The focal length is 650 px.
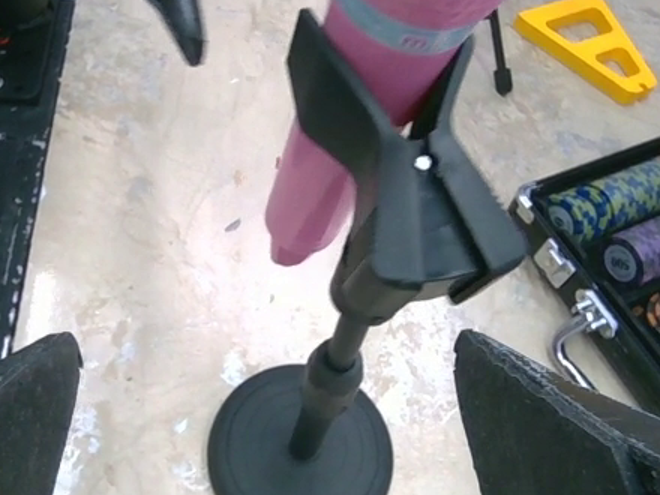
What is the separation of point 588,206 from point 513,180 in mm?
76

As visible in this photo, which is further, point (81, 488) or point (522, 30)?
point (522, 30)

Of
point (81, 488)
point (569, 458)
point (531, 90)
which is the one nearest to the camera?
point (569, 458)

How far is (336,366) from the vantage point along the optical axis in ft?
0.848

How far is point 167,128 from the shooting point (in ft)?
1.665

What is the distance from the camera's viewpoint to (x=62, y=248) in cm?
43.6

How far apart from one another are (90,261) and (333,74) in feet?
1.054

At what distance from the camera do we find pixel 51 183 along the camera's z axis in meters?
0.463

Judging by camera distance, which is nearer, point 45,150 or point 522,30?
point 45,150

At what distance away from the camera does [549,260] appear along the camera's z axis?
0.458 m

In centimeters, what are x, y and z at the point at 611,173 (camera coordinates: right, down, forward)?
(21.0, -5.6, 51.3)

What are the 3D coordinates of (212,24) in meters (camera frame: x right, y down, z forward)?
(-0.106, -0.199, 0.580)

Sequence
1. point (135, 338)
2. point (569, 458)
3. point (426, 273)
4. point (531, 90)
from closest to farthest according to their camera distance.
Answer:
1. point (569, 458)
2. point (426, 273)
3. point (135, 338)
4. point (531, 90)

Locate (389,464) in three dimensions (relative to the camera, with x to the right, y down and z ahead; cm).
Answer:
(3.4, 12.6, 37.9)

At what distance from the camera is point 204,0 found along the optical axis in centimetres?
59.5

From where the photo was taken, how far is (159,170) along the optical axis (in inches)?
19.07

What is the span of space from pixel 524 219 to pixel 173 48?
0.322 m

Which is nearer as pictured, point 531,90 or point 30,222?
point 30,222

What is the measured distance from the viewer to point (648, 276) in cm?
45.7

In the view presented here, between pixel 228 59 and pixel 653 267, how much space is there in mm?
365

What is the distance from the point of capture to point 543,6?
2.087 feet

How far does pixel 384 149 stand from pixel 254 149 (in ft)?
1.193

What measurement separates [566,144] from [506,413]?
48.6 cm
